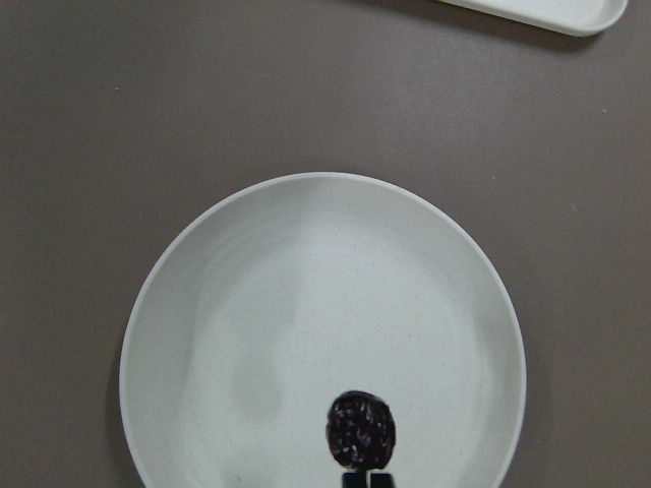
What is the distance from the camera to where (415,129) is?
281 millimetres

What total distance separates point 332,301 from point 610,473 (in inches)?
7.33

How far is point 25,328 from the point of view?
9.51 inches

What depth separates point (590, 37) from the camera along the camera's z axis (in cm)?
30.3

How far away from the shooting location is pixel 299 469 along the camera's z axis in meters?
0.241

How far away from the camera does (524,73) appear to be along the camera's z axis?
29.4cm

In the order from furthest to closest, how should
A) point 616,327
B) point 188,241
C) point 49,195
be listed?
1. point 616,327
2. point 49,195
3. point 188,241

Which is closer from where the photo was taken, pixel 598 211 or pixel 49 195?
pixel 49 195

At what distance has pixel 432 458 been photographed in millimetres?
248

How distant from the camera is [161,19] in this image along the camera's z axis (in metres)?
0.273

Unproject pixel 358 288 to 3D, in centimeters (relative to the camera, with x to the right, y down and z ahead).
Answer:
(1.7, 2.5, 25.8)

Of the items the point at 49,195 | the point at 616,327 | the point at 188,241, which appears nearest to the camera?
the point at 188,241

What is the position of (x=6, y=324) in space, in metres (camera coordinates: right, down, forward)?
(-0.165, 0.042, 0.241)

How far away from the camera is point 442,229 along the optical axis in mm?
247

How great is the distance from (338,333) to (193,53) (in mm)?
180

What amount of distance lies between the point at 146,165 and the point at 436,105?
17.2cm

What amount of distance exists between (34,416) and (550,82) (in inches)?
13.75

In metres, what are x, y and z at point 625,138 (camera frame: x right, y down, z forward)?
(0.188, -0.065, 0.295)

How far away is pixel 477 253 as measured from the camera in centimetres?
24.3

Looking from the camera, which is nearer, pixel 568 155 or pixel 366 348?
pixel 366 348

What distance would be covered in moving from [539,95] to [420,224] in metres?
0.124

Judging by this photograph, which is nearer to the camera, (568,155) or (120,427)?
(120,427)

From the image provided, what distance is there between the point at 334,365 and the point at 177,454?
0.088 meters
